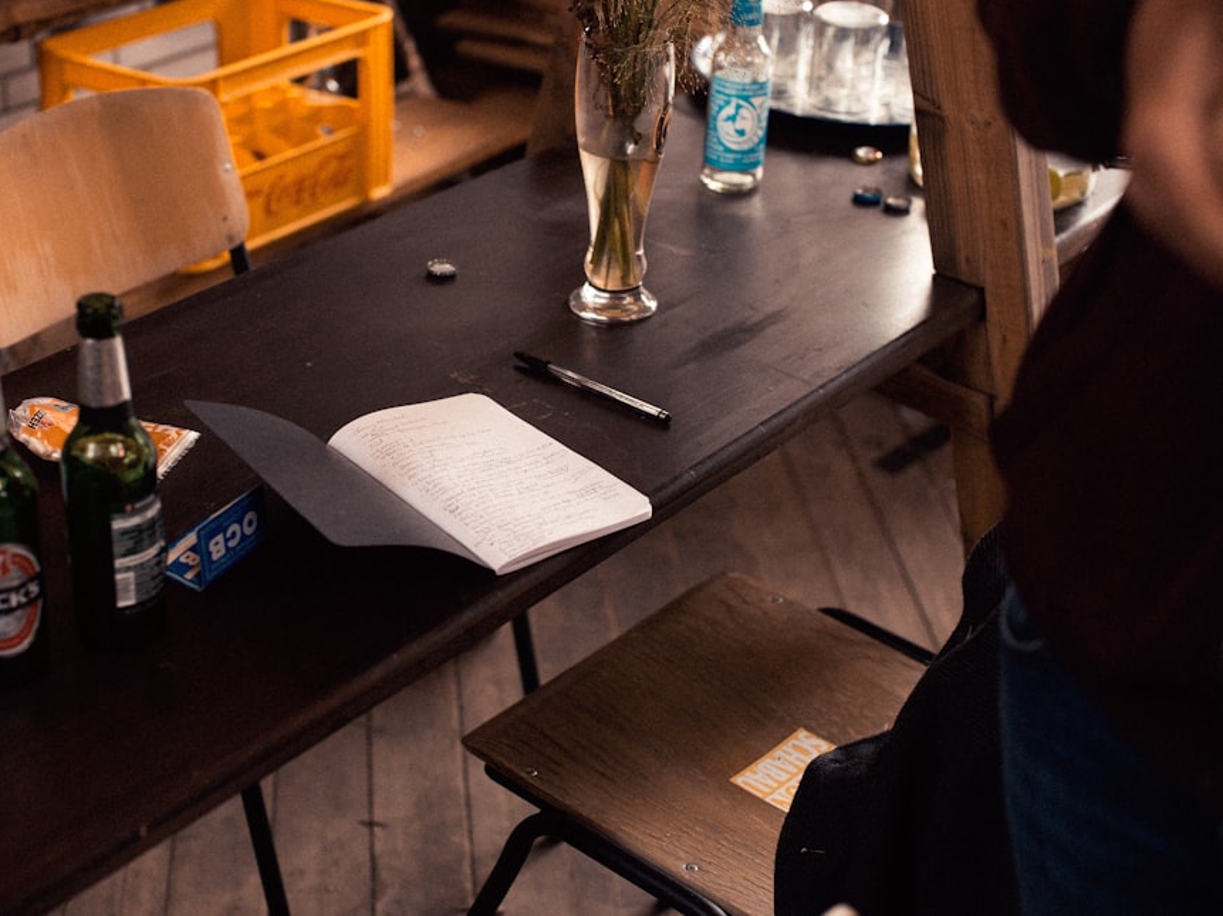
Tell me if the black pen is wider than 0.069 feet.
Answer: No
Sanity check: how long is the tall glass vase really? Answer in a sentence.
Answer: The true length of the tall glass vase, not its pixel size, is 0.6 feet.
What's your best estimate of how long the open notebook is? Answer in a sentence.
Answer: At its longest, the open notebook measures roughly 1.0 feet.
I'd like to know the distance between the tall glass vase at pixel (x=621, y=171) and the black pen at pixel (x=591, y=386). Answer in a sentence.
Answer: The vector from the tall glass vase at pixel (x=621, y=171) to the black pen at pixel (x=591, y=386) has a length of 0.5 feet.
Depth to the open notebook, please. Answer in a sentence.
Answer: Looking through the camera, the open notebook is about 5.0 feet away.
